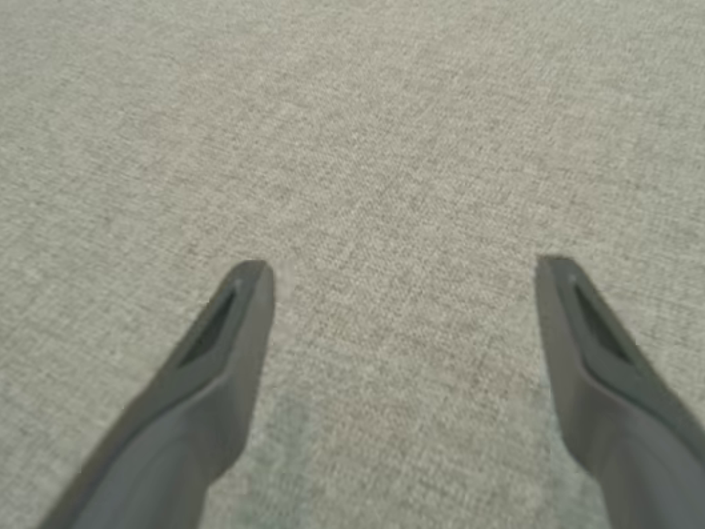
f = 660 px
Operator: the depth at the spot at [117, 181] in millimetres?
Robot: around 174 mm
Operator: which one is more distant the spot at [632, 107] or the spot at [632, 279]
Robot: the spot at [632, 107]
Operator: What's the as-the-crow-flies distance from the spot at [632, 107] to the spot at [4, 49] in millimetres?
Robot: around 209 mm
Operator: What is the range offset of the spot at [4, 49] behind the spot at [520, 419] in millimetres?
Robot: around 109 mm
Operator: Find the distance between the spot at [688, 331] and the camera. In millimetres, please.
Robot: around 130 mm
